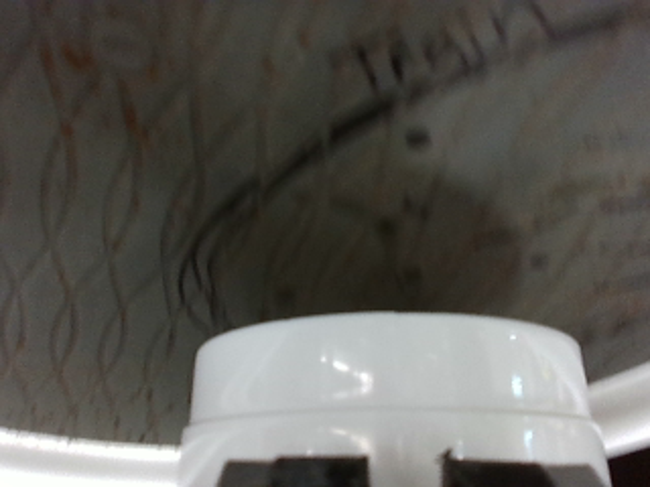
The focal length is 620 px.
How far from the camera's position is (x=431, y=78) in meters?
0.086

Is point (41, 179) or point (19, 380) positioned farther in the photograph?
point (19, 380)

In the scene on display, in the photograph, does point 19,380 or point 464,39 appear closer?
point 464,39

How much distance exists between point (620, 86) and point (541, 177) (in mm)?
18

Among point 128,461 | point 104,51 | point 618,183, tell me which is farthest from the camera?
point 128,461

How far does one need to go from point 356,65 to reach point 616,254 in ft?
0.210

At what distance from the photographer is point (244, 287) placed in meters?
0.122

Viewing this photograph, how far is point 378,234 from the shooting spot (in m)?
0.111

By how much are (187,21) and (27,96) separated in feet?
0.087

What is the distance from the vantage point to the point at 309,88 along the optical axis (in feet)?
0.285

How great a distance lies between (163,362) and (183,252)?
0.126 ft

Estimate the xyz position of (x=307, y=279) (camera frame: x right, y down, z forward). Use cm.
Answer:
(-0.5, 0.7, 12.0)

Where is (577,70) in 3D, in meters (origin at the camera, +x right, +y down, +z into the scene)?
(0.033, -0.024, 0.086)

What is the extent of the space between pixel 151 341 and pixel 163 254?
29 millimetres

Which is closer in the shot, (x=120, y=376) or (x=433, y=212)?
(x=433, y=212)

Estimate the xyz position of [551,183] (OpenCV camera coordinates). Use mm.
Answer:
(35, -10, 102)

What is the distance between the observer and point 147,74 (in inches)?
3.32

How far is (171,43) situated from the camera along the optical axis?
3.19 inches

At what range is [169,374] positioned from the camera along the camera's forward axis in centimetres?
14.4

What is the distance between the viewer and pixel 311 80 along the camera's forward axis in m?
0.086

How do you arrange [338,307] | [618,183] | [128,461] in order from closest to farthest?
[618,183] → [338,307] → [128,461]

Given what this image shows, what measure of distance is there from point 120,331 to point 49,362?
0.021 meters

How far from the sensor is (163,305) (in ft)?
0.412
